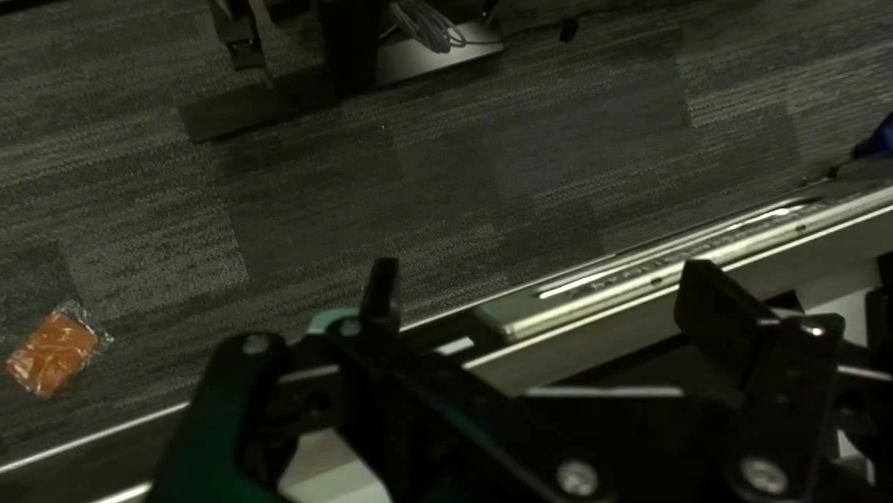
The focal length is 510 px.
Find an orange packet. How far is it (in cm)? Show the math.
Position in the image: (54, 353)
Opposite edges: (21, 385), (90, 318)
Size in the image = √((90 − 21)² + (385 − 318)²) = 96 px
Actual size ≈ 19.1 cm
Distance = focal length × actual size / size in the image = 510 × 19.1 / 96 = 101.5 cm
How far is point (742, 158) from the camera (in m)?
1.282
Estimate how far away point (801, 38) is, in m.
1.296
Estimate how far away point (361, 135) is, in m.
1.141
